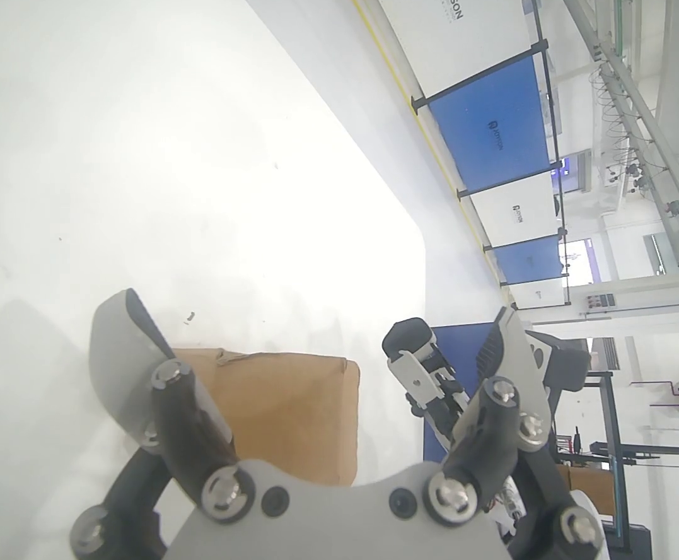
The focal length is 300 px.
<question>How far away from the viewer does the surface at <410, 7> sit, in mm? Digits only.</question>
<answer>2345</answer>
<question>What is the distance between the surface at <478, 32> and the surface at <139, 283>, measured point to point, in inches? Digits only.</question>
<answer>126.5</answer>
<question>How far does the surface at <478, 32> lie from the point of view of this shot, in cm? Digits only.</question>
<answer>238.9</answer>
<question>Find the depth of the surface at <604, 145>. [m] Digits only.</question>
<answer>5.061</answer>
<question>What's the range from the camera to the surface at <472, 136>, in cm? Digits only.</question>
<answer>321.6</answer>
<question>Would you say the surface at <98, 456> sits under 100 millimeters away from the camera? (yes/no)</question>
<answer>no</answer>
